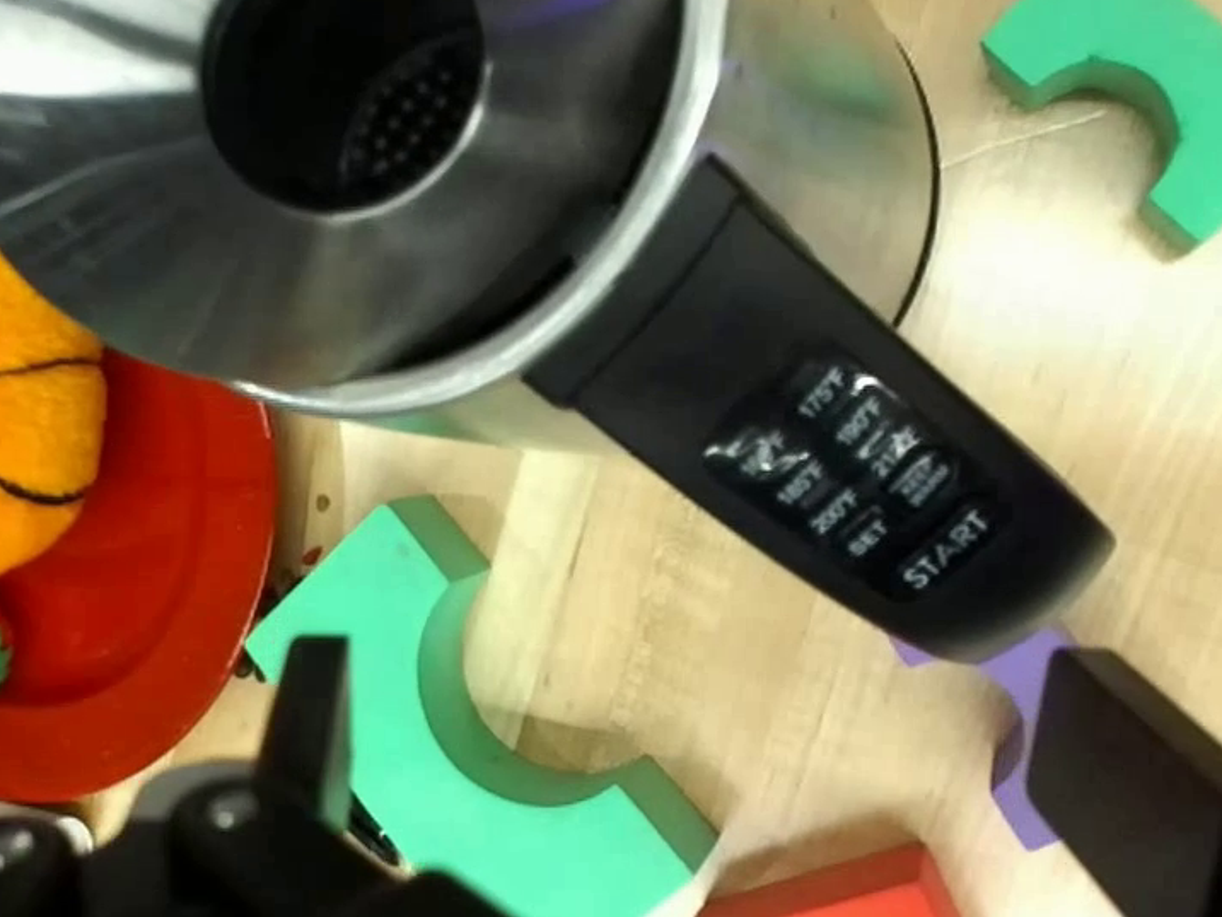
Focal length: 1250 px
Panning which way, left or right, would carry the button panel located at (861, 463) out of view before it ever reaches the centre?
left
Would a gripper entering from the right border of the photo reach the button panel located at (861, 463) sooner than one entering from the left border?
yes
